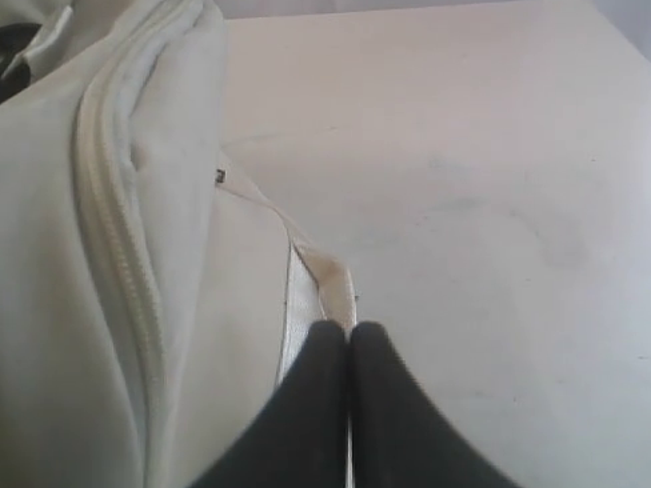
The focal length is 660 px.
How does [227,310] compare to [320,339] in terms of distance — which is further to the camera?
[227,310]

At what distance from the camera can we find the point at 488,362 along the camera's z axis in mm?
322

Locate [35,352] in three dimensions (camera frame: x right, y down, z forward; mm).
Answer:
(-56, 21, 131)

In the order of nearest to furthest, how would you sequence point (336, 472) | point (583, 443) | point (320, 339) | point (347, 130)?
point (336, 472)
point (320, 339)
point (583, 443)
point (347, 130)

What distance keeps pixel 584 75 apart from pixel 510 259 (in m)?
0.258

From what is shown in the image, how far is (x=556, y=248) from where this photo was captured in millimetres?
382

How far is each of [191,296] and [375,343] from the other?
78 millimetres

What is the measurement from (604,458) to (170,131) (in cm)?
22.5

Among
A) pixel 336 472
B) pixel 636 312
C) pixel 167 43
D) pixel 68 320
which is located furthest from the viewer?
pixel 636 312

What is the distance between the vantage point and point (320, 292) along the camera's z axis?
32.5 cm

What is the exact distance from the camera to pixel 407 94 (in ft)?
1.789

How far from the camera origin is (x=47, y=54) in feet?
0.653

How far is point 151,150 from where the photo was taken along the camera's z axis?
0.514 feet

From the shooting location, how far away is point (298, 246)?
0.338m

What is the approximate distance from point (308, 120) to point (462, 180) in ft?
0.474

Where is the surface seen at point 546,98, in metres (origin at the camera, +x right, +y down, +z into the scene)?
(0.179, -0.118, 0.523)

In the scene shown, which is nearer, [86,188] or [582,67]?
[86,188]

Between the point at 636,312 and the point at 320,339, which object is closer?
the point at 320,339

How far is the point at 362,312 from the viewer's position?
0.354 meters

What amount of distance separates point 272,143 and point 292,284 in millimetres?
211

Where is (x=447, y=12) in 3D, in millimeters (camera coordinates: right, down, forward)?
(131, -248, 689)

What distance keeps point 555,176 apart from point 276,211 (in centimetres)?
19.9

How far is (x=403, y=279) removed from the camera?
0.372 m
